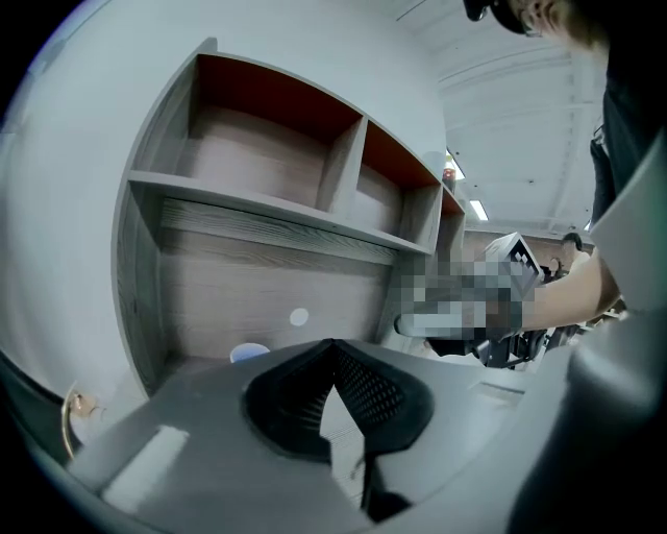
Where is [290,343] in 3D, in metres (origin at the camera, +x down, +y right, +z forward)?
(0.205, -0.112, 0.374)

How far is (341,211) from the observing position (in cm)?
24.9

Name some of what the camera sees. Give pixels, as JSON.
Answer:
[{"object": "cup", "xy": [248, 354]}]

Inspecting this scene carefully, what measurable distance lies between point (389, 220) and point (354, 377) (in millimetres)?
475

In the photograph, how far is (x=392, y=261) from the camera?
1.616 ft

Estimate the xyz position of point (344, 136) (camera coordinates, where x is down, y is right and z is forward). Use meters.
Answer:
(-0.263, 0.022, 0.271)

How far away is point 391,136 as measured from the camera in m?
0.262

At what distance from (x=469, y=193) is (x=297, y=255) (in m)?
4.302

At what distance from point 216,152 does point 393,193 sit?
1.595 feet

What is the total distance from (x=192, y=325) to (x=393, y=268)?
57.4cm

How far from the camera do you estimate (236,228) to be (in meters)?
0.264

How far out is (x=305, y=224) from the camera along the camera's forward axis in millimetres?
315

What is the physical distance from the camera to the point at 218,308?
0.278 m

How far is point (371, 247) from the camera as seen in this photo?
0.430 meters

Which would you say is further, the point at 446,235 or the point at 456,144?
the point at 456,144

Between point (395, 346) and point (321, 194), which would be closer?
point (321, 194)

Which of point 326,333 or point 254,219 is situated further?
point 326,333

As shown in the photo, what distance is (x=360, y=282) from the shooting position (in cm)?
45.2
